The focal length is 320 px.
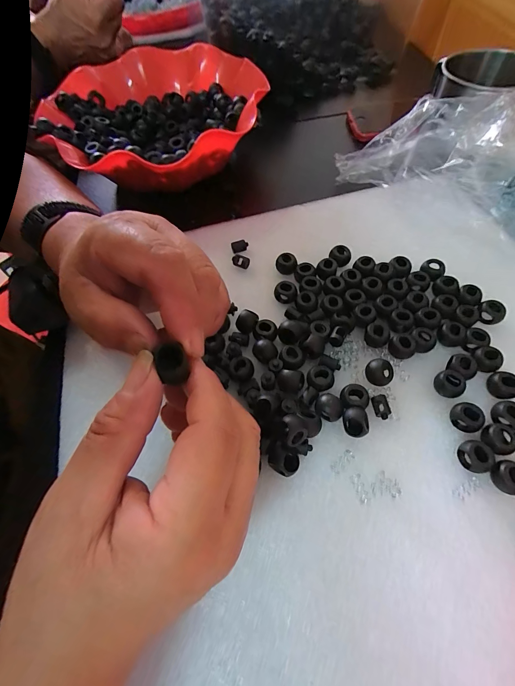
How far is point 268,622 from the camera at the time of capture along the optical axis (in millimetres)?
160

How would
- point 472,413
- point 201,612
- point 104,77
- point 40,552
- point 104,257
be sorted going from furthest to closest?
point 104,77
point 472,413
point 201,612
point 104,257
point 40,552

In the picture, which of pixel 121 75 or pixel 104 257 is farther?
pixel 121 75

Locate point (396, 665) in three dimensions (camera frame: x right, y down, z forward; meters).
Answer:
(0.064, 0.150, 0.149)

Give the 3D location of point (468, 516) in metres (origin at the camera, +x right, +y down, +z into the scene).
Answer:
(0.115, 0.095, 0.175)

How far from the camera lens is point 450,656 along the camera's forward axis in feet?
0.489

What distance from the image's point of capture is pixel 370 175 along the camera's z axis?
314 millimetres

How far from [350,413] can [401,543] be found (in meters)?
0.072

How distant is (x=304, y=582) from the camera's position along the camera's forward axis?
0.548 feet

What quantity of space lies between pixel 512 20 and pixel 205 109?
1.156 ft

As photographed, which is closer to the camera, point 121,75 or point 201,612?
point 201,612

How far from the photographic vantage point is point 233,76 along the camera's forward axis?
35.8cm

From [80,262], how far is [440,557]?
23.6 centimetres

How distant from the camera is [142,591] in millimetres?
96

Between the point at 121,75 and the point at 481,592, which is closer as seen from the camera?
the point at 481,592

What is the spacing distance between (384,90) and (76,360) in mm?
504

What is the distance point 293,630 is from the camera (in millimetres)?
158

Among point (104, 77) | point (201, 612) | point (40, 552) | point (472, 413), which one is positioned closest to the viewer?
point (40, 552)

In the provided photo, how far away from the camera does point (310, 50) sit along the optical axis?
1.446 ft

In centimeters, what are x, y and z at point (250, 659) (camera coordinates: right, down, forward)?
(-0.3, 15.2, 15.3)

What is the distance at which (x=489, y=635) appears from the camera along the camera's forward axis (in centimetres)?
15.2

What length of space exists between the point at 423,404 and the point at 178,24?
718mm

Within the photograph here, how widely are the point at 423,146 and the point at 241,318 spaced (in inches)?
9.52
